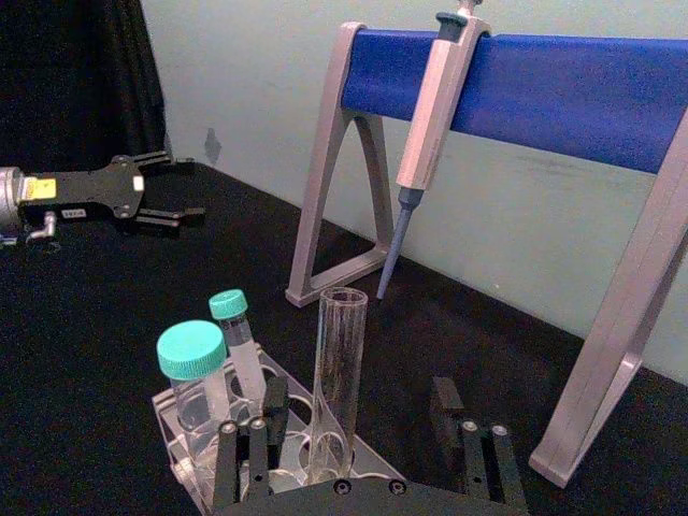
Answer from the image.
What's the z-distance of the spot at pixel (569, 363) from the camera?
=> 15.4 inches
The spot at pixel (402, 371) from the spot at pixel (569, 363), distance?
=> 6.2 inches
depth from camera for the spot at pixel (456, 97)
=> 11.8 inches
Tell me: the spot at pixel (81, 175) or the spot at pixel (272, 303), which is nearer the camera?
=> The spot at pixel (81, 175)
